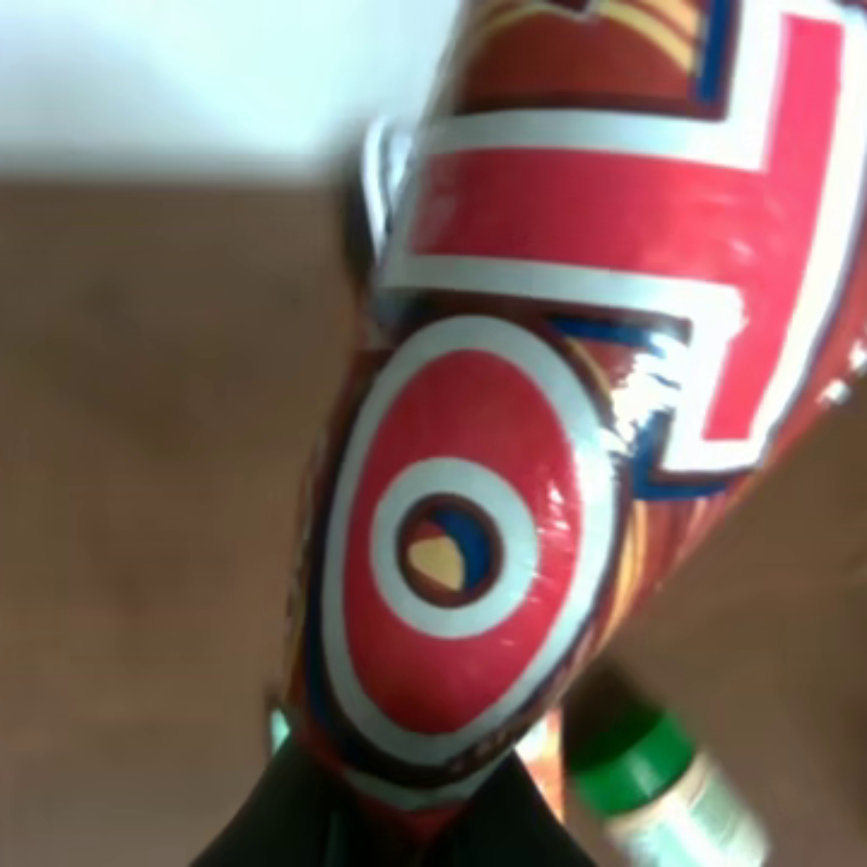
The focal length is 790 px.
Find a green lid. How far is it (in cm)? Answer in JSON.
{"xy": [632, 759], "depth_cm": 39.4}
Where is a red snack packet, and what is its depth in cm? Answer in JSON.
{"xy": [723, 172], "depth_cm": 5.7}
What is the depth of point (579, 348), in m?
0.059
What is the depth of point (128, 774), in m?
0.382
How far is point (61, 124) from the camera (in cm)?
46.5
